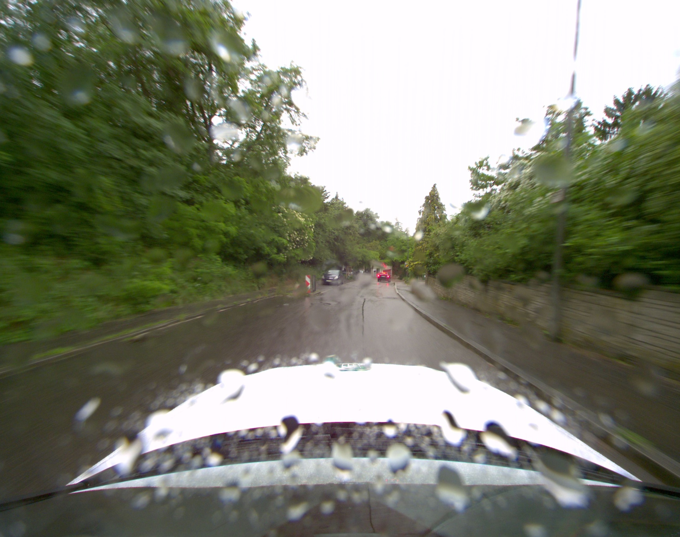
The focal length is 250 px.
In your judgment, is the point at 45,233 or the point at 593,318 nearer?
the point at 593,318

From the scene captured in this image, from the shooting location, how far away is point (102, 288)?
6.62m

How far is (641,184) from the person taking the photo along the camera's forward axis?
4.57 meters

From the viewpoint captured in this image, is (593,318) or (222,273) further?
(222,273)

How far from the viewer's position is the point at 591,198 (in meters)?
5.99

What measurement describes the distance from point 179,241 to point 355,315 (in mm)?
8856

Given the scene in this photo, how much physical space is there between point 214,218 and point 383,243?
6303 cm

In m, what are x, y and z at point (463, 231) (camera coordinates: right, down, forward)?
(5.49, -1.61, 11.73)

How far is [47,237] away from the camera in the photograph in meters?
6.47

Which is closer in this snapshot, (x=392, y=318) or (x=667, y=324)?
(x=667, y=324)

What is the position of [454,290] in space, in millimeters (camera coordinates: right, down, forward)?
(4721, 990, 10933)

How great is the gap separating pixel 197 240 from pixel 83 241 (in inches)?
174

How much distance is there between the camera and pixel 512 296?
677 cm

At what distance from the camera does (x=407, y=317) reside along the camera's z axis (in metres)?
8.32

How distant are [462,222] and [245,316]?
1243 cm

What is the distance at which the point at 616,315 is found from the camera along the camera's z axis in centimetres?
400

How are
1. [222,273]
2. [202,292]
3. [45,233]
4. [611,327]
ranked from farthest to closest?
1. [222,273]
2. [202,292]
3. [45,233]
4. [611,327]

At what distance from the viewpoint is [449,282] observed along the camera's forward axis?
11.7 m

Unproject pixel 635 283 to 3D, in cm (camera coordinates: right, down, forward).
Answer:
(490, 27, 429)

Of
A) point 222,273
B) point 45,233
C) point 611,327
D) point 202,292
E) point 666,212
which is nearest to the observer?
point 666,212

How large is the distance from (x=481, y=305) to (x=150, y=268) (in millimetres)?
11125

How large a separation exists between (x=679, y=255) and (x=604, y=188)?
2697 millimetres

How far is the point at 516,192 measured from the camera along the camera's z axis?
7.25 meters
